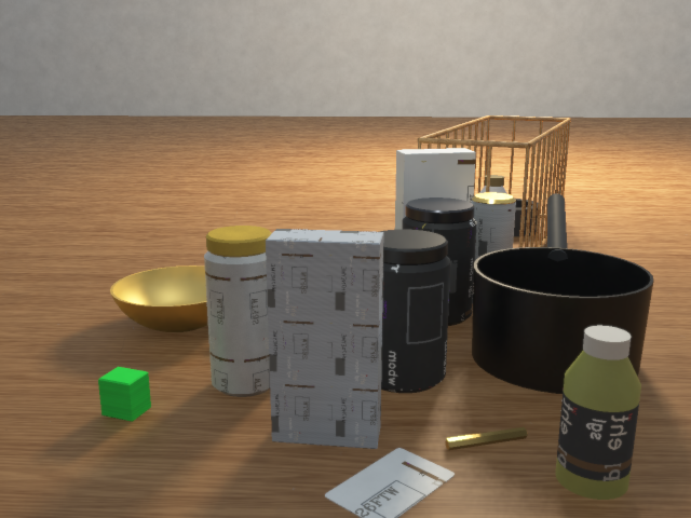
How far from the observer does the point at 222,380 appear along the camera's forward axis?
0.63 m

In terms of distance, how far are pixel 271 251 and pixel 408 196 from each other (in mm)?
394

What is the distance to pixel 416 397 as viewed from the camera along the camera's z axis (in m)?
0.64

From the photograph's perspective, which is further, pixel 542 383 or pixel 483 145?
pixel 483 145

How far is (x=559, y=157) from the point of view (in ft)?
3.96

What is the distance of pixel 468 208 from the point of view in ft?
2.55

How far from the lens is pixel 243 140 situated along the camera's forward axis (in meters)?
2.58

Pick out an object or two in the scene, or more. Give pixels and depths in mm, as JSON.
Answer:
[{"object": "pot", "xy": [546, 324], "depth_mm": 627}, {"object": "box", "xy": [325, 336], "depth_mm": 531}, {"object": "jar", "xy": [238, 310], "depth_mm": 607}, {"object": "block", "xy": [124, 393], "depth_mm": 587}]

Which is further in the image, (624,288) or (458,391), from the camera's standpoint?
(624,288)

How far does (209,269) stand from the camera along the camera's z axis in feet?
1.99

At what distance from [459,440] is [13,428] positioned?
367 mm

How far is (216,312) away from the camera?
0.61 metres

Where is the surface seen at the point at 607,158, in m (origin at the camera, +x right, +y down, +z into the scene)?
(0.799, -0.308, 2.138)

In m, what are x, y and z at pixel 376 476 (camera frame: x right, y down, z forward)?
(0.023, 0.160, 0.515)

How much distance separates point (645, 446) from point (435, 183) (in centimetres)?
42.6

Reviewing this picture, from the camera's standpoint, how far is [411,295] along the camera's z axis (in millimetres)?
612

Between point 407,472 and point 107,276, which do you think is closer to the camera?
point 407,472

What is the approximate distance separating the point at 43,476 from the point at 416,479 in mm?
274
